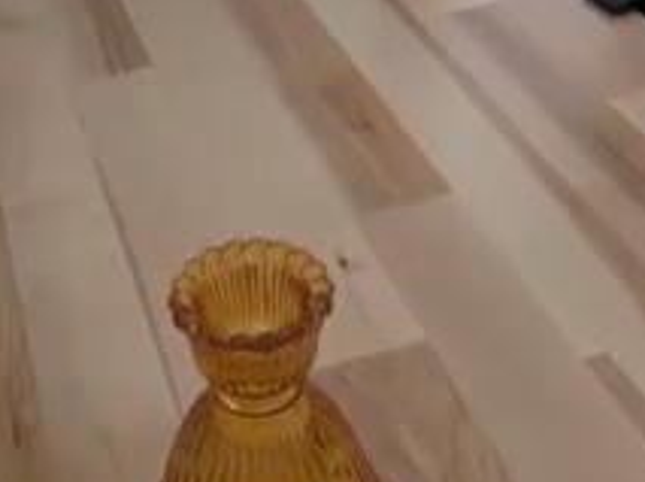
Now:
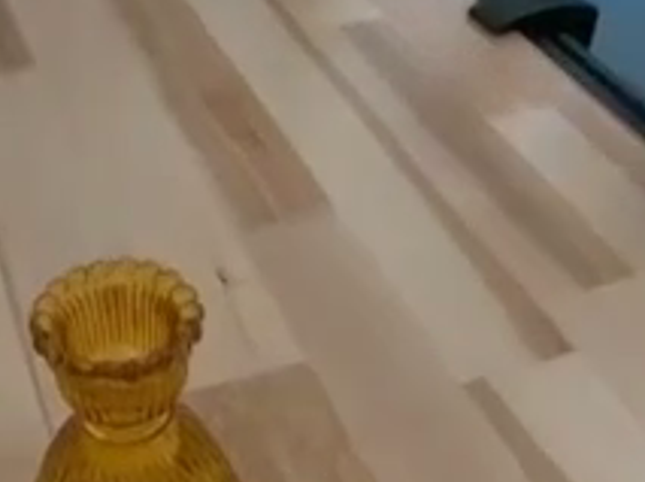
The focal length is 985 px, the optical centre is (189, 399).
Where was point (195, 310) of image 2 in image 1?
[325, 285]
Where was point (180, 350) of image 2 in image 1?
[311, 323]
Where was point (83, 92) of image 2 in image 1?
[200, 88]
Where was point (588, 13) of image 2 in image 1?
out of view
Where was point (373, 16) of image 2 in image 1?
[488, 2]
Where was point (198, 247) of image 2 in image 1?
[317, 233]
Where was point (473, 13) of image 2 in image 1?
out of view
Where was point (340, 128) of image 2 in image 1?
[456, 114]
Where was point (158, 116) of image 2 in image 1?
[275, 109]
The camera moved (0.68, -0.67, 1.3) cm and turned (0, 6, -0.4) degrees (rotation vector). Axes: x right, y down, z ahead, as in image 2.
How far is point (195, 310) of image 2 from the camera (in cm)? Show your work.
Match in image 1: (325, 285)
Lens distortion: small
Without the rotation = (325, 285) rotated by (0, -6, 0.4) degrees = (222, 287)
Parallax in x = 222 − 195 = 27 px
Pixels from centre = 222 − 189 = 33 px
Depth = (focal length × move right − pixels from centre × move ahead) ÷ parallax = (985 × 0.68 − 33 × 1.3) ÷ 27 = (669.8 − 42.9) ÷ 27 = 626.9 ÷ 27 = 23.2 cm
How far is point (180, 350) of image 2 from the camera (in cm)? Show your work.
Match in image 1: (311, 323)
Lens distortion: small
Without the rotation = (311, 323) rotated by (0, -6, 0.4) degrees = (208, 324)
Parallax in x = 208 − 180 = 28 px
Pixels from centre = 208 − 189 = 19 px
Depth = (focal length × move right − pixels from centre × move ahead) ÷ parallax = (985 × 0.68 − 19 × 1.3) ÷ 28 = (669.8 − 24.7) ÷ 28 = 645.1 ÷ 28 = 23.0 cm
